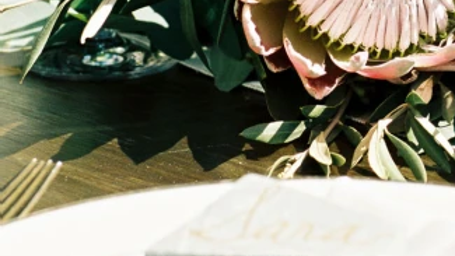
Question: What depth does the camera see the white place card at (279, 242) at?
Answer: The white place card at (279, 242) sits about 30.7in away.

